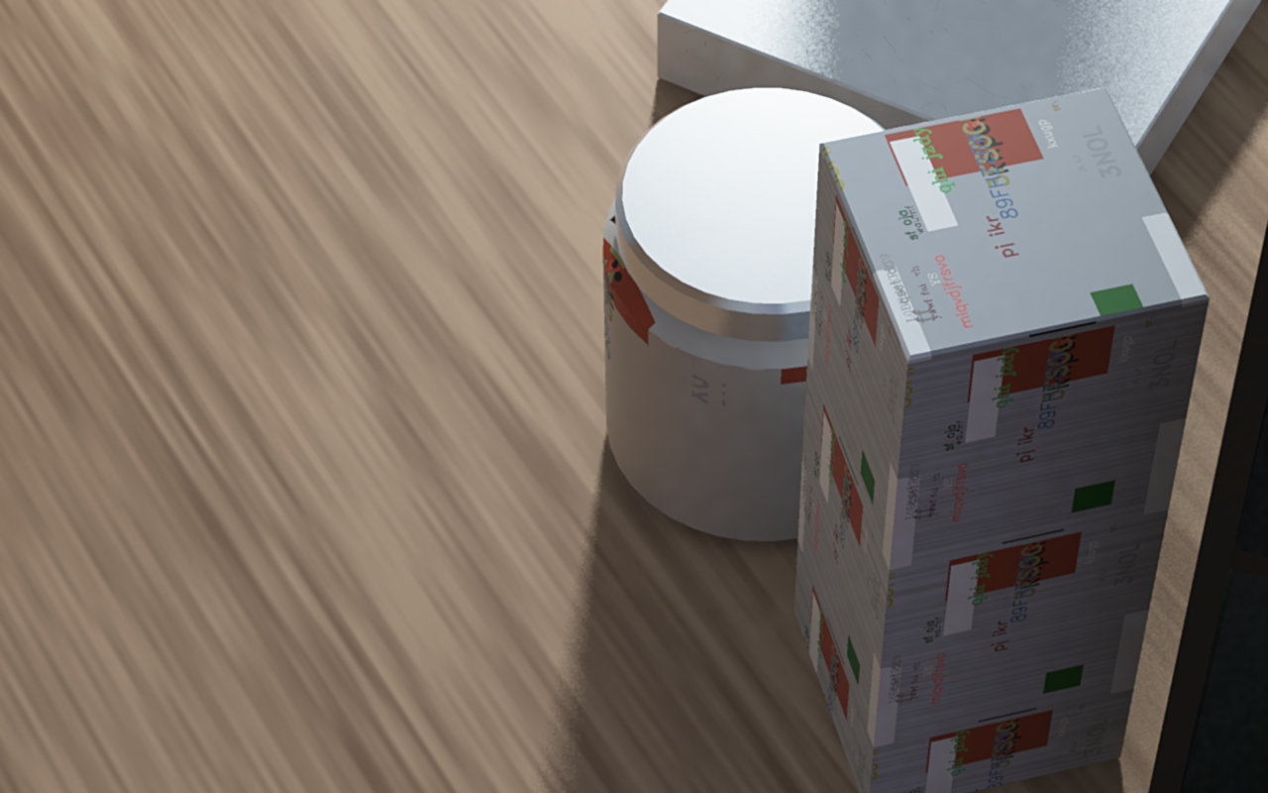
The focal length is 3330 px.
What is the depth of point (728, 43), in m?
1.03
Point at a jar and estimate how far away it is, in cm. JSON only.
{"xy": [717, 306], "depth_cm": 87.0}
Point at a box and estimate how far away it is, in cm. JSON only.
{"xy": [989, 439], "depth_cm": 77.2}
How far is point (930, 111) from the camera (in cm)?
101.2
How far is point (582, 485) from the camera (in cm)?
95.9
